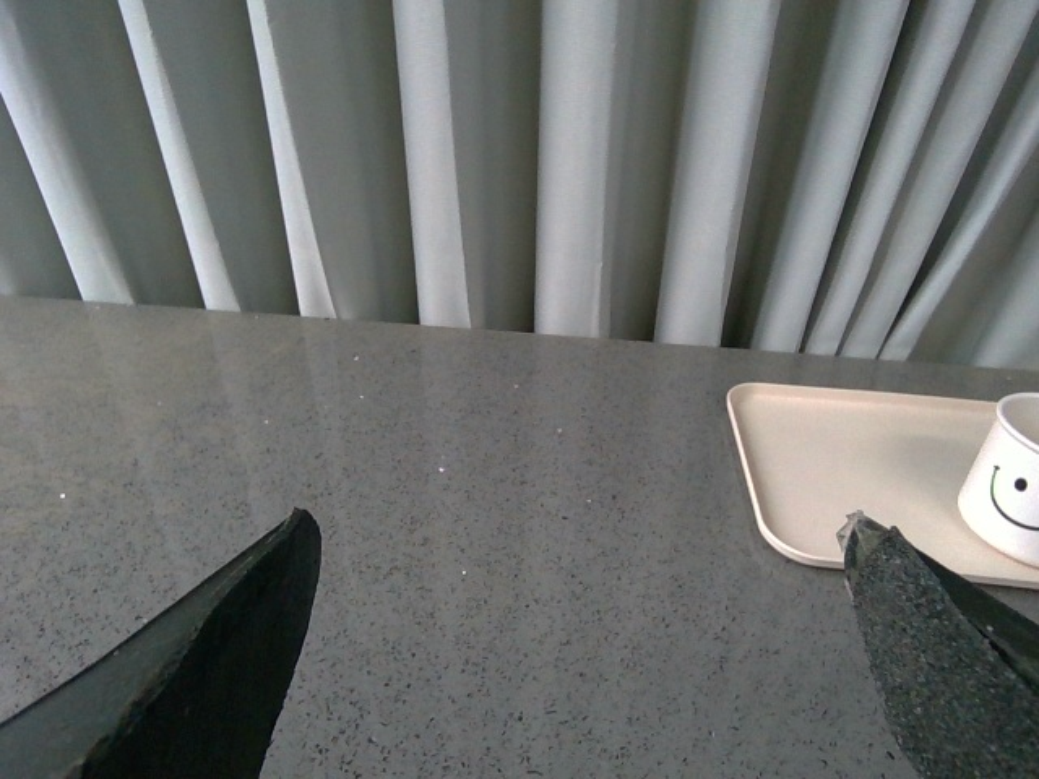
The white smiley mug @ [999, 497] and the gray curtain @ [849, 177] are 29.1 centimeters apart.
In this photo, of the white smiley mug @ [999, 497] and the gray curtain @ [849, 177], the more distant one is the gray curtain.
